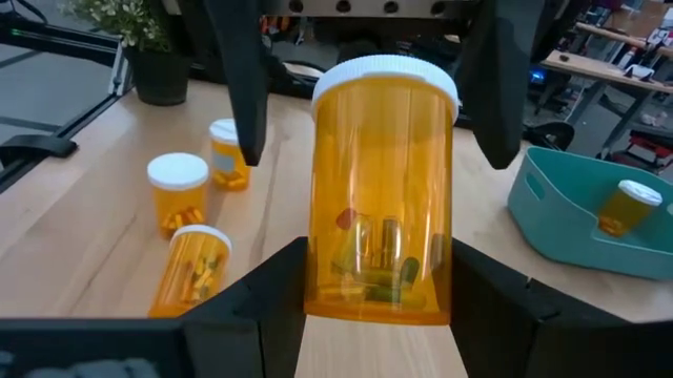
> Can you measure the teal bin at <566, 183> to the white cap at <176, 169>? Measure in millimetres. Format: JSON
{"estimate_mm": 480}
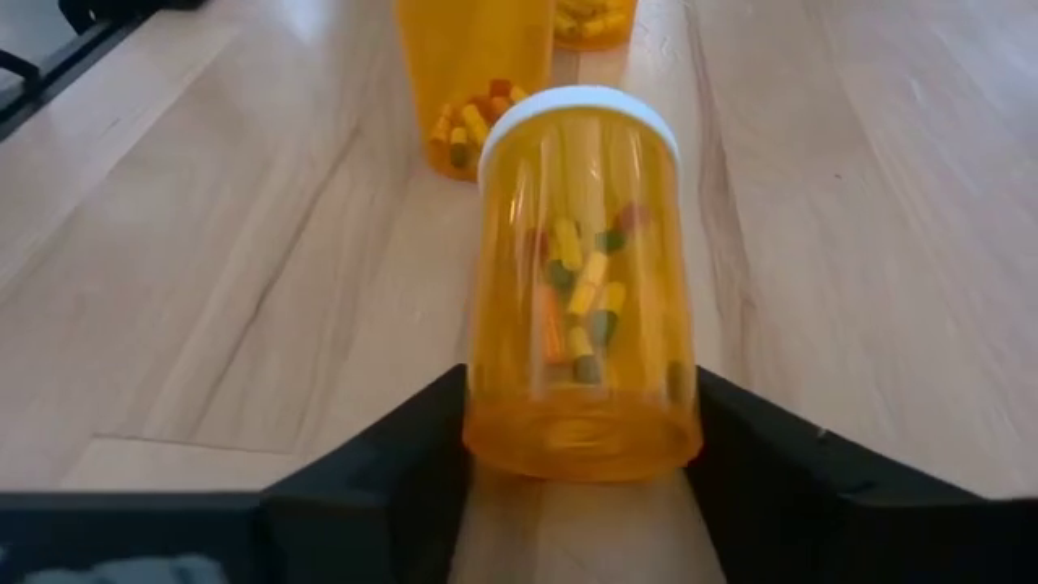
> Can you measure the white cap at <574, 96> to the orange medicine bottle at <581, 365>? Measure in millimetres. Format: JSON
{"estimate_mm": 56}
